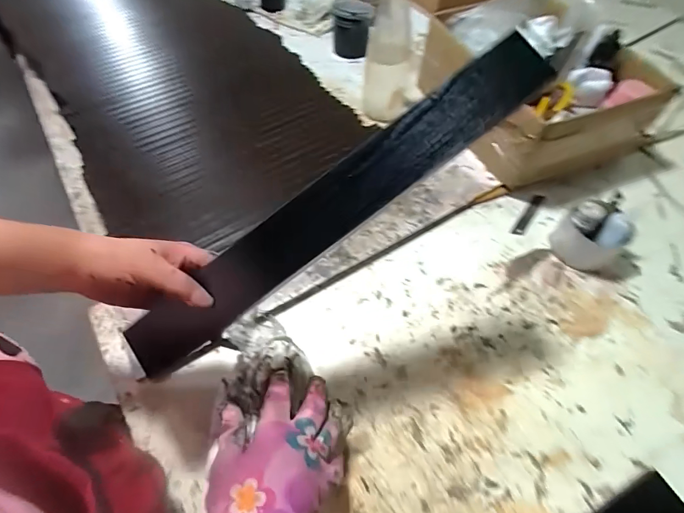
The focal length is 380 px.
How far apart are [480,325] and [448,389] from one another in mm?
95

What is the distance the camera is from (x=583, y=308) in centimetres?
50.4

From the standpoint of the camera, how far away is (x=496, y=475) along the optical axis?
38.8 centimetres

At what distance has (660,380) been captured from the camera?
0.450m

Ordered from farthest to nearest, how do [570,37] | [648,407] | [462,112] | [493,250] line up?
[570,37] > [493,250] > [648,407] > [462,112]

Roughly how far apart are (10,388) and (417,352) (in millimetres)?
373

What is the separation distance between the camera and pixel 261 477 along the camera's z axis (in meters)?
0.283

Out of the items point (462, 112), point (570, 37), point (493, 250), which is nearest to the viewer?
point (462, 112)

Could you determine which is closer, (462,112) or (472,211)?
(462,112)

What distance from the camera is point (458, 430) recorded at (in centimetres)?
41.2

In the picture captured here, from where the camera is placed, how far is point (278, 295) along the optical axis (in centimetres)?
47.7

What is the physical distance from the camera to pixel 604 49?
1.979ft

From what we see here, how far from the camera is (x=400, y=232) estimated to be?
0.544m

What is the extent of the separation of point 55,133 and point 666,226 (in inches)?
39.82

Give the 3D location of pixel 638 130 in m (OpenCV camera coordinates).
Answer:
(0.456, -0.193, 0.589)

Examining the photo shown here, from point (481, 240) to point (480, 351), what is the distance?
0.172 meters

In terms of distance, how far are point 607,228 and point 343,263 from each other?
0.360 metres

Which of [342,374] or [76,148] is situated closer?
[342,374]

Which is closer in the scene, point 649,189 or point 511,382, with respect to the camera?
point 511,382

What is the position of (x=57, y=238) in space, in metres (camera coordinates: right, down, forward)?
(-0.229, -0.015, 0.309)

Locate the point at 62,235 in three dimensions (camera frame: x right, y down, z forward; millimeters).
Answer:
(-227, -17, 310)

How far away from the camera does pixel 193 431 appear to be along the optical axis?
397 mm

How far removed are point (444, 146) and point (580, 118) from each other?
34.6 centimetres
